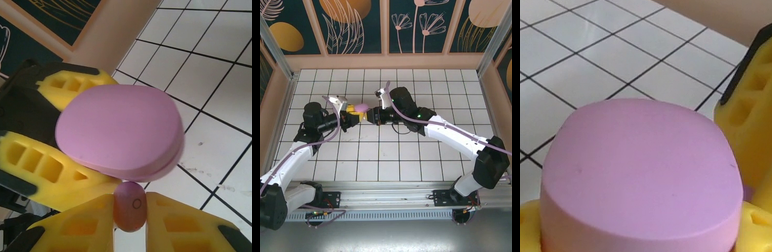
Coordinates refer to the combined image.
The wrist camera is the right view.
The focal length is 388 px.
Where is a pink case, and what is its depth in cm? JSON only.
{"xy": [641, 171], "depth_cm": 7.0}
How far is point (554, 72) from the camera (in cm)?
54.7
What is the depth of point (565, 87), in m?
0.53
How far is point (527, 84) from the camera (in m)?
0.51
